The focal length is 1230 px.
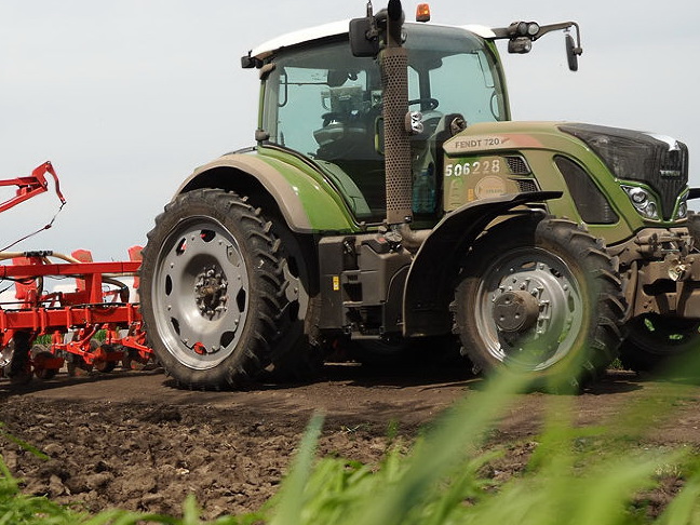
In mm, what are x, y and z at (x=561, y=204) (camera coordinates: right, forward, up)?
(1349, 8421, 359)

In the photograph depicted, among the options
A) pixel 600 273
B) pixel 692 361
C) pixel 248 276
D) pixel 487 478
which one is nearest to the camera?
pixel 692 361

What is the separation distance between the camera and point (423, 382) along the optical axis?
8.92 metres

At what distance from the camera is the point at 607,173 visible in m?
8.40

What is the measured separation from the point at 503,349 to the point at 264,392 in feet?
6.17

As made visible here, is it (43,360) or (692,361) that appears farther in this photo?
(43,360)

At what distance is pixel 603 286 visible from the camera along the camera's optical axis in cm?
727

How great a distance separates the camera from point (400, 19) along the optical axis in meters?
8.18

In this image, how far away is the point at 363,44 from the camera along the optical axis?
805cm

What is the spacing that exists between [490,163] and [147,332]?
9.78 ft

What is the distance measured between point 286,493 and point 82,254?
10.9 m

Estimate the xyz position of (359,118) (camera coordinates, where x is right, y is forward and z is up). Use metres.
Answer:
(0.05, 9.13, 1.03)

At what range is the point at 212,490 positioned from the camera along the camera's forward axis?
482 centimetres

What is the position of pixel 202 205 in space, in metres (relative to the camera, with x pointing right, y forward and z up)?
(-1.10, 9.19, 0.42)

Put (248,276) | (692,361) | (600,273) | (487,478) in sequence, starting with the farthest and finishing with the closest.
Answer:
(248,276)
(600,273)
(487,478)
(692,361)

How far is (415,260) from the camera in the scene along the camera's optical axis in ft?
26.3

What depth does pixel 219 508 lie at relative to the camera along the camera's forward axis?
4.47 m

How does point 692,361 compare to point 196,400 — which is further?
point 196,400

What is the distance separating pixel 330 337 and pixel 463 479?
8.24 metres

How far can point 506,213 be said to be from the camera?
26.1ft

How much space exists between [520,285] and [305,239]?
1.83 metres

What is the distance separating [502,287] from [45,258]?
4.04 meters
